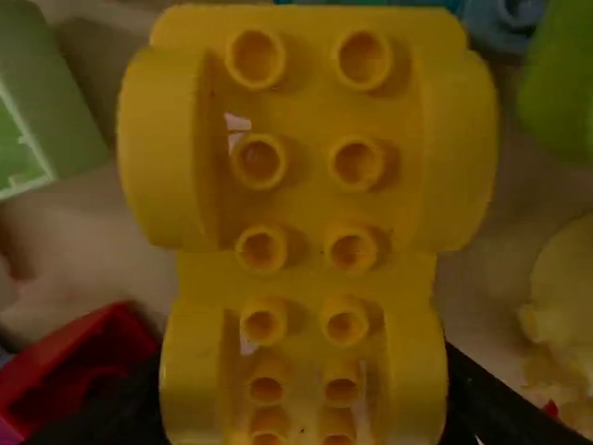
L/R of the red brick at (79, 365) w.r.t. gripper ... left
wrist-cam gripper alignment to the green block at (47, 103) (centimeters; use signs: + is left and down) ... [4.7, -6.4]
